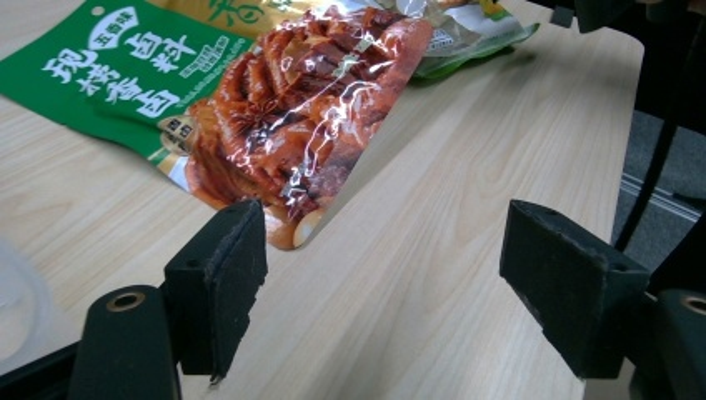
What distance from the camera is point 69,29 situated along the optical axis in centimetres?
24.1

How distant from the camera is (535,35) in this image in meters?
0.347

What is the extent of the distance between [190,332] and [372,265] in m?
0.112

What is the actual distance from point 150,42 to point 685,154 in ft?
5.514

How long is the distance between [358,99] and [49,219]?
0.165 metres

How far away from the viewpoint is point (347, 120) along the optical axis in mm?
199

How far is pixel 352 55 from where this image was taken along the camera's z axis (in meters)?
0.214

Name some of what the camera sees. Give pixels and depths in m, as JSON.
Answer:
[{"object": "green-and-red packet", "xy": [250, 107], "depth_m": 0.200}]

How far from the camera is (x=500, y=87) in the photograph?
28.2 centimetres

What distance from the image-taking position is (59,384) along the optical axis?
5.8 centimetres

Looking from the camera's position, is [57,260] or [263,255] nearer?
[263,255]

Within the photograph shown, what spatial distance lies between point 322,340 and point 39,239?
13.7 centimetres

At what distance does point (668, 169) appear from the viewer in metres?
1.218

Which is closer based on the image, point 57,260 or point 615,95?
point 57,260

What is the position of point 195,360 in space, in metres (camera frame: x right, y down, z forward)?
(-0.030, 0.031, 0.069)

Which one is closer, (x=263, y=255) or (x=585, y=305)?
(x=585, y=305)

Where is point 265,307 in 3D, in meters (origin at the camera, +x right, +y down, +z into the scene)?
(-0.037, 0.046, 0.154)

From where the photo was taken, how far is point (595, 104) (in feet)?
0.926
